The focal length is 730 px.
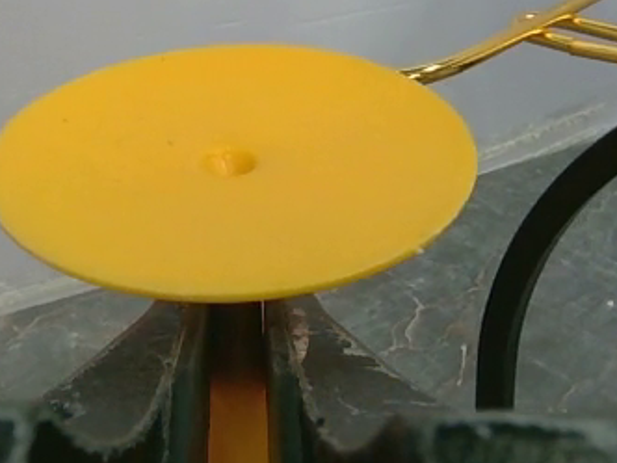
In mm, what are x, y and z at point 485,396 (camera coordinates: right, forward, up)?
(59, 253, -55)

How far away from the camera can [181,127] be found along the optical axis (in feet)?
0.386

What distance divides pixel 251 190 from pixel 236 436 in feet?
0.130

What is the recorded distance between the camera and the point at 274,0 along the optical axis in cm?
43.3

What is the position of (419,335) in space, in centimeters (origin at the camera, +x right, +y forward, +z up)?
(6.6, 45.3, -6.2)

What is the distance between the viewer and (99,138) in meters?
0.114

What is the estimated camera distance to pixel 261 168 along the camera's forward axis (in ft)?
0.357

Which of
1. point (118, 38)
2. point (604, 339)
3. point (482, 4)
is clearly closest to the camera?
point (118, 38)

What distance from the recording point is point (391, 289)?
1.600 ft

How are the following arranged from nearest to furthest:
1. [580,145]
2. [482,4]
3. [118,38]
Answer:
[118,38] < [482,4] < [580,145]

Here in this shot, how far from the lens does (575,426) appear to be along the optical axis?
3.5cm

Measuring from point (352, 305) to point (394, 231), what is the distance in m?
0.379

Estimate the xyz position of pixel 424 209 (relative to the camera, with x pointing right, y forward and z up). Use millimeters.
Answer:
(15, 99, 3)

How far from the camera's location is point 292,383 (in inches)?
3.34

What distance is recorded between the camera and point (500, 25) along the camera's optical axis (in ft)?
1.793

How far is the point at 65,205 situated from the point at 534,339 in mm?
399

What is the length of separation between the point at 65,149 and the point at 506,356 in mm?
173

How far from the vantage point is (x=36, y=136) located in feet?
0.372

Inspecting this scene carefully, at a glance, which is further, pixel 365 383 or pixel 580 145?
pixel 580 145

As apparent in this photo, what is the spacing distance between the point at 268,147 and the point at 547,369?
366mm

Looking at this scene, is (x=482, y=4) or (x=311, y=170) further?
(x=482, y=4)

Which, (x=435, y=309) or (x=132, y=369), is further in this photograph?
(x=435, y=309)
